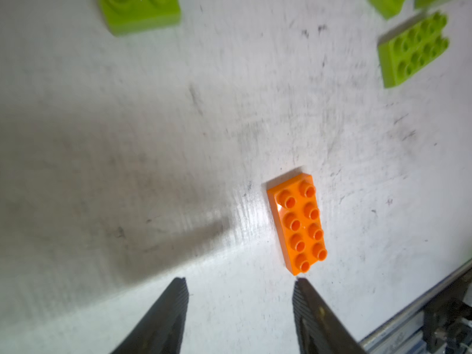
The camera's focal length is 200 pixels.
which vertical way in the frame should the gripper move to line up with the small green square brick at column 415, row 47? Up.
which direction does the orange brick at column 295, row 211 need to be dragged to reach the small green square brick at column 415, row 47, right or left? Right.
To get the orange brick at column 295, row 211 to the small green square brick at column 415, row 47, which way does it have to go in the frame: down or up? Up.
